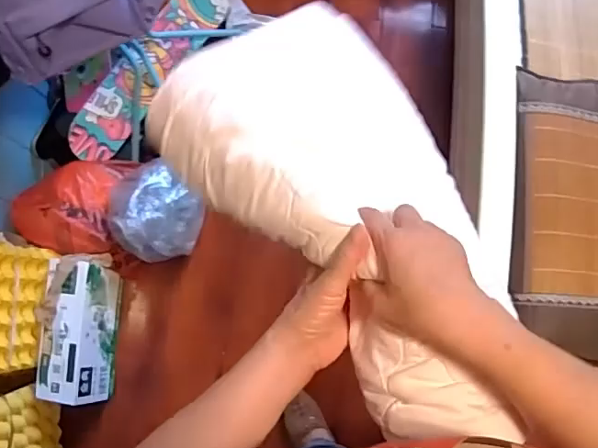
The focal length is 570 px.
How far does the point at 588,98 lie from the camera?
0.92 meters

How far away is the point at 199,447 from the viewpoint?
16.67 inches

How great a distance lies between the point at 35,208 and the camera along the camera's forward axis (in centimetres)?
128.7

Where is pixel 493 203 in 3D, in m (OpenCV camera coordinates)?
(0.309, -0.034, 0.863)

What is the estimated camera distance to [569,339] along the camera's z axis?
832 mm

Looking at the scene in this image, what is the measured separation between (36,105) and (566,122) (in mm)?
1253

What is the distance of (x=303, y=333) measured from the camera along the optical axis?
452 millimetres

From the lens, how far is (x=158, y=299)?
1343 millimetres

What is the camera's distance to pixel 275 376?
449mm

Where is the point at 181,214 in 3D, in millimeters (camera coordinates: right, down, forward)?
(-273, -23, 1296)

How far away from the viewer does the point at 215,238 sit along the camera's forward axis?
1.35m

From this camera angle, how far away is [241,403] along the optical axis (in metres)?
0.44

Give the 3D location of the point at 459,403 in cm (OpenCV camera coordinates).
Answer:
(12.9, 14.2, 42.3)

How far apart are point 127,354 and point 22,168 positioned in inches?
21.36
